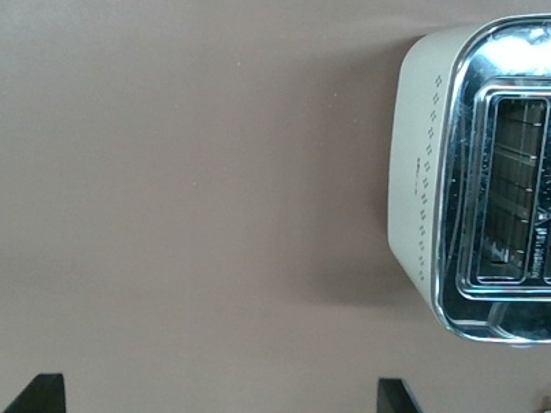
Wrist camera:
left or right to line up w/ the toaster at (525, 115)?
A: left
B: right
B
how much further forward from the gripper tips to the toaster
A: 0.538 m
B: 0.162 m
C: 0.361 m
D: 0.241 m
D
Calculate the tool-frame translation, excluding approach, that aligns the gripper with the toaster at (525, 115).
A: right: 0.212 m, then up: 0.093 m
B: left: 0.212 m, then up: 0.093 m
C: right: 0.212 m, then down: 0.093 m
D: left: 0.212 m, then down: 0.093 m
A
